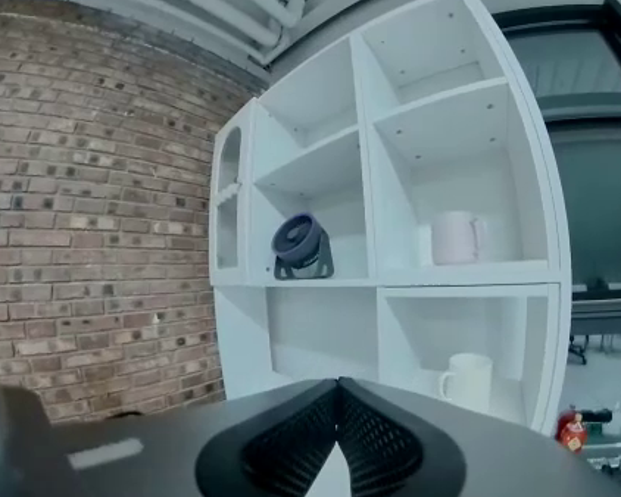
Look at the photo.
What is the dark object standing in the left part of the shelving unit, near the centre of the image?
Fan
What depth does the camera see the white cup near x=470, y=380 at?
29.1 centimetres
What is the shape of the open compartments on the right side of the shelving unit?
Rectangular
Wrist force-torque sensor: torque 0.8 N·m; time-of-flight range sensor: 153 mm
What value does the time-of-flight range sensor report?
153 mm
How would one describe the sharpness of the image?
Soft and slightly blurry
